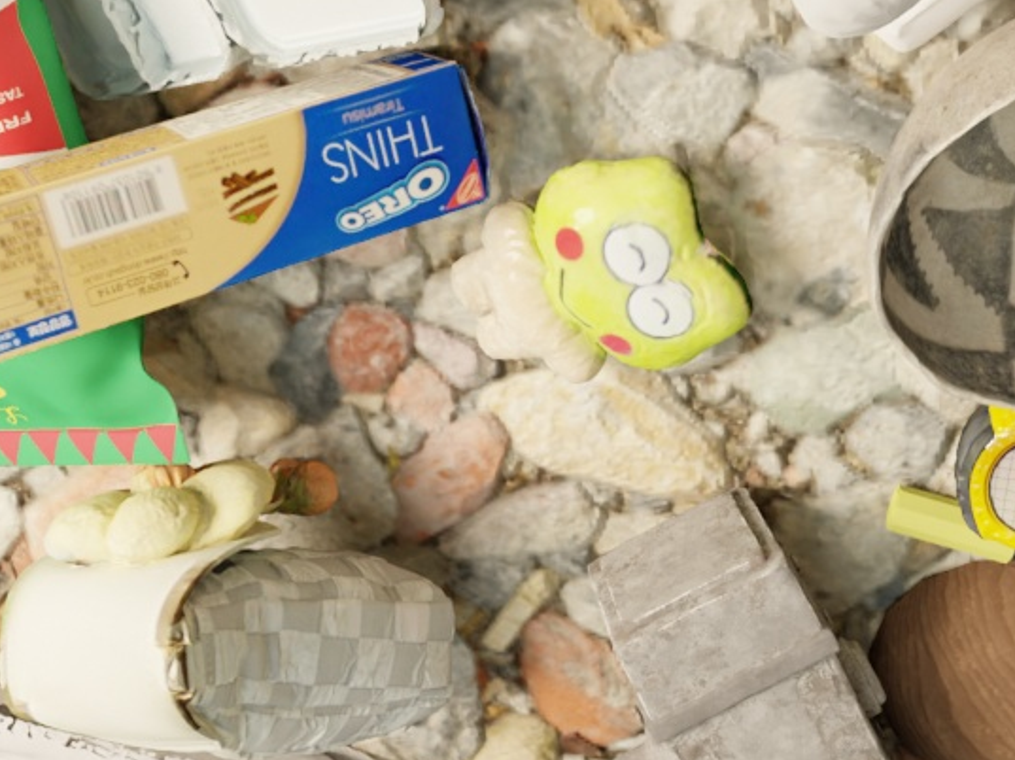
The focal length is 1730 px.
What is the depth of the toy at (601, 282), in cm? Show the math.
Endpoints: (451, 282), (744, 282)
Physical size ≈ 11.2 cm
Size in pixels = 744 - 451 = 293 px
Distance from the camera = focal length · physical size / size in pixels = 1730 · 11.2 / 293 = 66.1 cm
